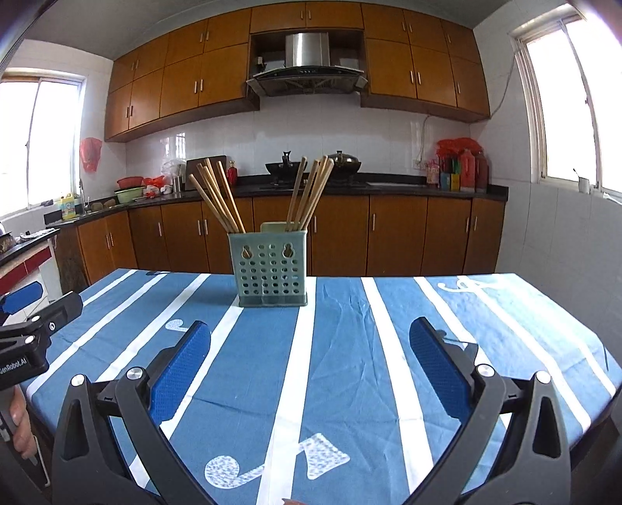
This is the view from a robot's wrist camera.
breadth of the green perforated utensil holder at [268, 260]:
12.6 centimeters
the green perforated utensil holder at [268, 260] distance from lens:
40.0 centimeters
